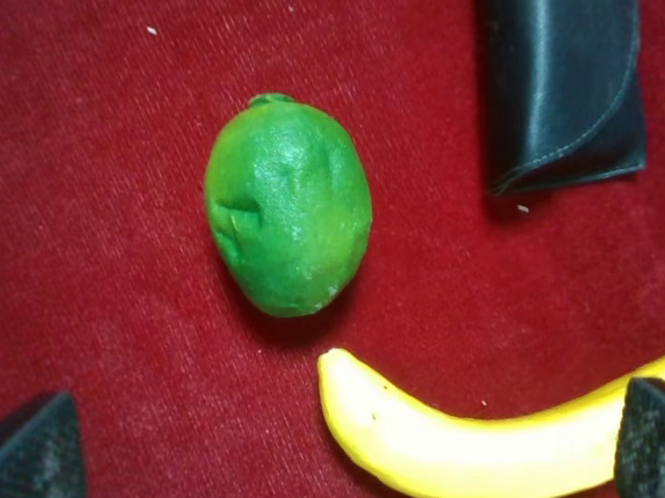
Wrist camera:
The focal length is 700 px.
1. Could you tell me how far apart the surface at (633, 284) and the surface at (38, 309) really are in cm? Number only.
25.7
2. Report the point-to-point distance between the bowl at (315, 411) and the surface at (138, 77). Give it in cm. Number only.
not in this picture
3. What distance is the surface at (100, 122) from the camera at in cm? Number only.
30.2
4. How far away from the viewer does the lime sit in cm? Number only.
23.9
